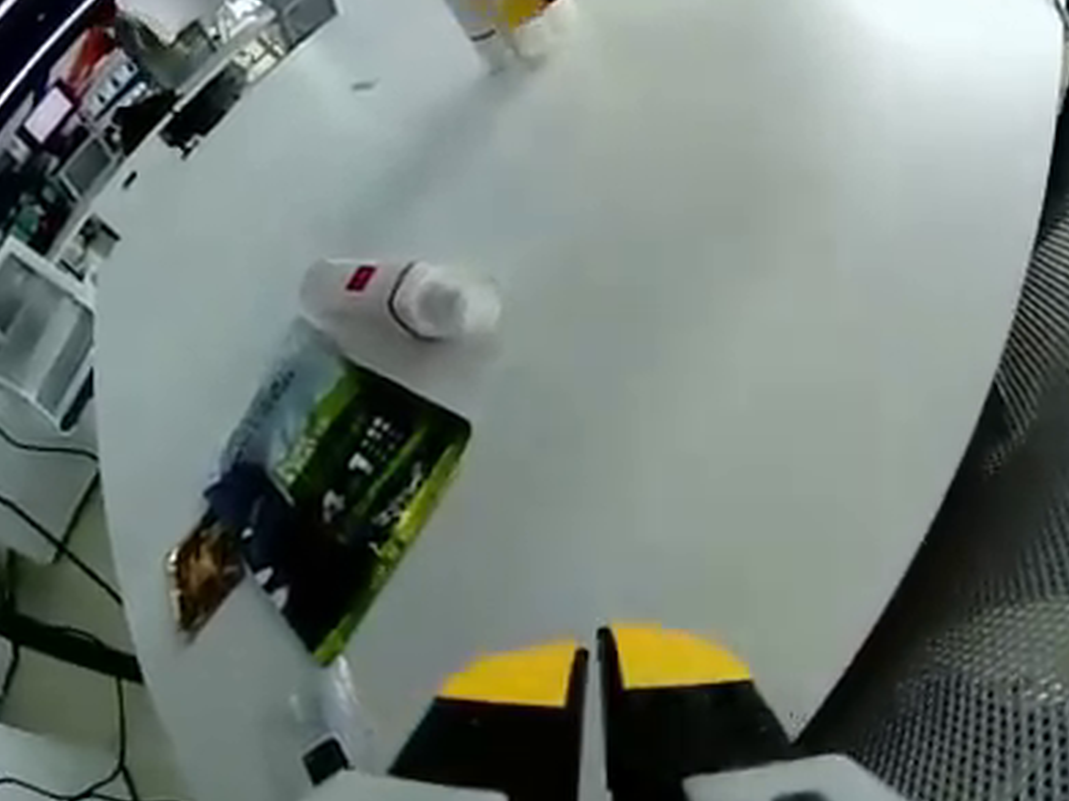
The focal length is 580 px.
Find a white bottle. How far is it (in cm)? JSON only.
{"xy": [425, 299], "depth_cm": 23.6}
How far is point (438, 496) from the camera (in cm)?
20.9
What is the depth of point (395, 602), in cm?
19.2
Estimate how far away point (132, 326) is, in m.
0.483
